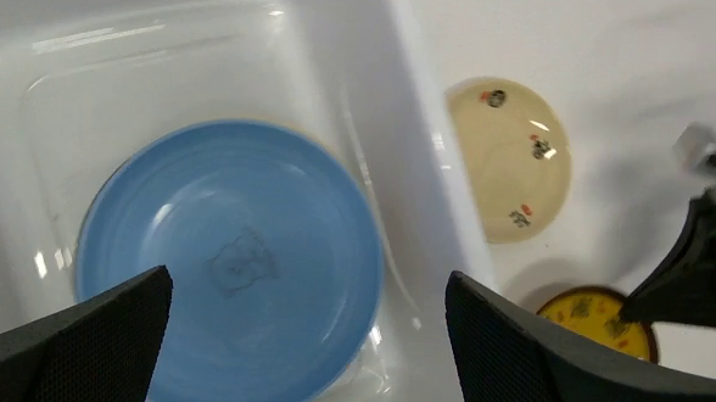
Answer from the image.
How should I move, left or right, to get my gripper in line with the blue plate near (230,279)?
=> left
Report the depth value at the cream plate near (509,158). Answer in m. Roughly is fine.
=> approx. 0.45 m
Give the lateral move that would center the gripper on the cream plate near (509,158). Answer in m. Roughly is fine.
=> right: 0.18 m
What's the remaining forward stroke to the blue plate near (230,279), in m? Roughly is fine.
=> approx. 0.10 m
